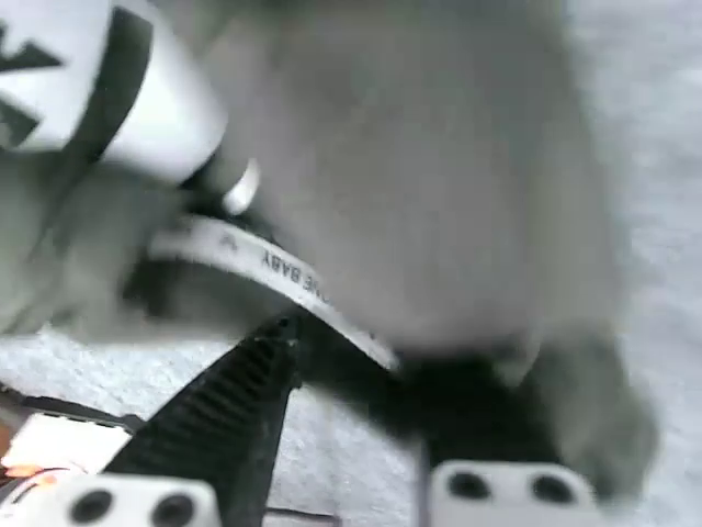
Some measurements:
The range from the camera to the point at x=35, y=449 is 244mm.
The picture puts the point at x=176, y=408 at a depth of 94mm.
Between the point at x=90, y=500 and the point at x=660, y=210, the one that comes first in depth is the point at x=90, y=500.
From the viewpoint of this photo, the point at x=625, y=80 is 85mm away.
From the look of it, the point at x=437, y=447 is 84mm from the camera.
Straight-line distance, the point at x=176, y=408 to the point at x=686, y=192: 107mm.
